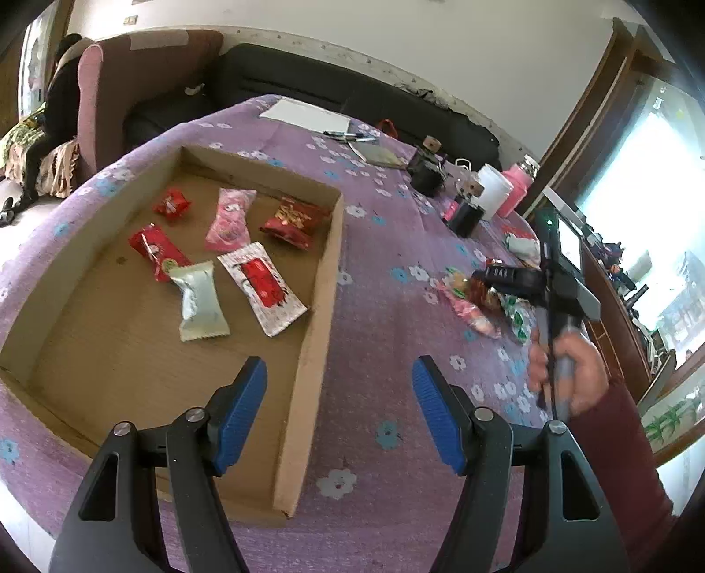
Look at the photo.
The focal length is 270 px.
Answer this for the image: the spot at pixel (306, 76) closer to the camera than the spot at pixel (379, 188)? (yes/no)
No
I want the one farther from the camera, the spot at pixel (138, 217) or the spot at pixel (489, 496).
The spot at pixel (138, 217)
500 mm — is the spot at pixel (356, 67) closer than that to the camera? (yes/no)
No
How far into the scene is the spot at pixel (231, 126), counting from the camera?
380 mm
